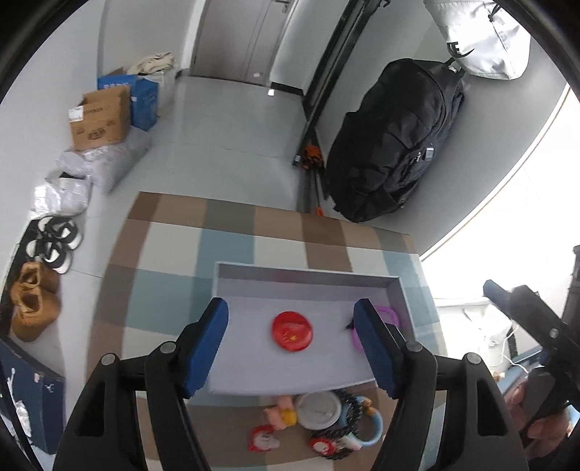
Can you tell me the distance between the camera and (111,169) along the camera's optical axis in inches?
24.90

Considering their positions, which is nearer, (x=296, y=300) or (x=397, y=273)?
(x=296, y=300)

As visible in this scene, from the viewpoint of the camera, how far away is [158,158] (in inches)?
33.87

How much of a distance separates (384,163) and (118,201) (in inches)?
35.59

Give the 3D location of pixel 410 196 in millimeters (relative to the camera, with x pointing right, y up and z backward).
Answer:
(308, 130, -500)

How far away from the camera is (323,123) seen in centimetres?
116.3

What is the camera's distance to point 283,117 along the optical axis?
1.485 meters

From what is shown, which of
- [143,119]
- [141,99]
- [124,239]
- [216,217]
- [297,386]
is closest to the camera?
[297,386]

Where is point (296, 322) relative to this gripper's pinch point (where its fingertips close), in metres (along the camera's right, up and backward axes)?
(0.007, -0.040, -0.082)

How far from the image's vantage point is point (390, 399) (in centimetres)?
19.1

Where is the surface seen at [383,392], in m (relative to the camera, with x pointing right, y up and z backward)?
(0.105, -0.162, -0.195)

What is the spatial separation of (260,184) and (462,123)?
81.7cm

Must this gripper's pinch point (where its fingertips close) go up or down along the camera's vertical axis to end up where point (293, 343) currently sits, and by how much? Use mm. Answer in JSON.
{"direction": "down", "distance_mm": 56}

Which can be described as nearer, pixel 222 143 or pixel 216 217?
pixel 216 217

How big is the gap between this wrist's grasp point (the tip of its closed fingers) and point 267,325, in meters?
0.089

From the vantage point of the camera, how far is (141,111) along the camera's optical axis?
785 millimetres

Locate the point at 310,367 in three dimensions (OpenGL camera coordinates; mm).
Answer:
(21, -116, -193)

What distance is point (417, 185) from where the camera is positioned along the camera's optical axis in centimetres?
47.1

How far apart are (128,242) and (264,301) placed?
0.544 ft

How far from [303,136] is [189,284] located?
987 mm

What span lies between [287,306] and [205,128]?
1266 millimetres

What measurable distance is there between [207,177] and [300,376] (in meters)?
0.899

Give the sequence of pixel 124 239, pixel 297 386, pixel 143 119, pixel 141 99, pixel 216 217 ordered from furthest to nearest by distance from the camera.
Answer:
1. pixel 143 119
2. pixel 141 99
3. pixel 216 217
4. pixel 124 239
5. pixel 297 386

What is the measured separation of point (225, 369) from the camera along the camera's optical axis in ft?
0.555

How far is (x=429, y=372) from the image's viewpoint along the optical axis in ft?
0.180

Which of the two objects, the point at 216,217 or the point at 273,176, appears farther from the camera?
the point at 273,176

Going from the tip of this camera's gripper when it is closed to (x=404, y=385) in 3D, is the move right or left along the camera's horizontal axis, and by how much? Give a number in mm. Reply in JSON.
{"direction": "right", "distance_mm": 38}
